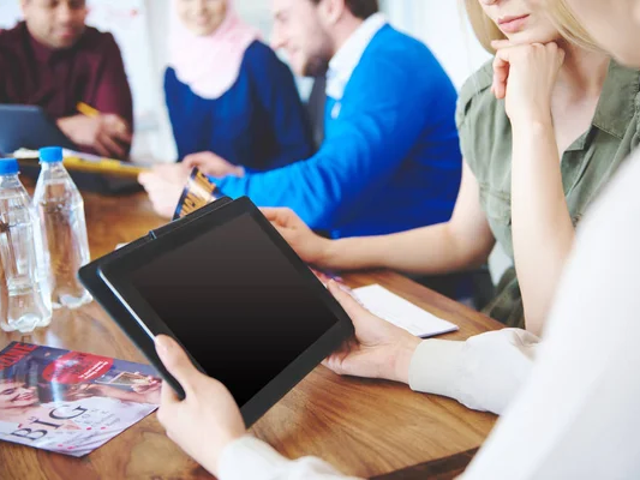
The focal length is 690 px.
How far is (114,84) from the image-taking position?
9.45 ft

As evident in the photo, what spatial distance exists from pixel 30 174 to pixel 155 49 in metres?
1.19

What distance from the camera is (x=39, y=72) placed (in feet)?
8.84

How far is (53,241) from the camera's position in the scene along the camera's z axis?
118 cm

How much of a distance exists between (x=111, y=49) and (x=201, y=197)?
2.00m

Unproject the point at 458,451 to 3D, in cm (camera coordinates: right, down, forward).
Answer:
(14, 21, 68)

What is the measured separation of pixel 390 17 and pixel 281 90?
0.68 m

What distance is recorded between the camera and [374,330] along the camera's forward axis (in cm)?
86

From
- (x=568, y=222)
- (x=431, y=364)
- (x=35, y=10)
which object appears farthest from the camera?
(x=35, y=10)

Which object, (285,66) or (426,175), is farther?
(285,66)

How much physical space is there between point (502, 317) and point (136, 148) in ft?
7.35

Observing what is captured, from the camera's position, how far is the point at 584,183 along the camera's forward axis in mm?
1126

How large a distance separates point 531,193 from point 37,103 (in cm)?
225

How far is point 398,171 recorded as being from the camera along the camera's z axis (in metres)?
1.83

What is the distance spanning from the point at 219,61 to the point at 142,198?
1.18 m

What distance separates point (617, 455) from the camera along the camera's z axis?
16.8 inches

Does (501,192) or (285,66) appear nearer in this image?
(501,192)

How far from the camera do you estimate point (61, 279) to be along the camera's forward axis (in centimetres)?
112

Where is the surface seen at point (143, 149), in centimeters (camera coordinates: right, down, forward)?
(-79, -41, 314)

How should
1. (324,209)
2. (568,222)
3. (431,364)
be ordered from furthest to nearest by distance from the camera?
(324,209), (568,222), (431,364)

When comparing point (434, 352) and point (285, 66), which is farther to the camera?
point (285, 66)

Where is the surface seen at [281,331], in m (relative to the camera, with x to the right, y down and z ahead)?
(-0.04, 0.10, 0.78)

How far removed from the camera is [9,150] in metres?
2.10
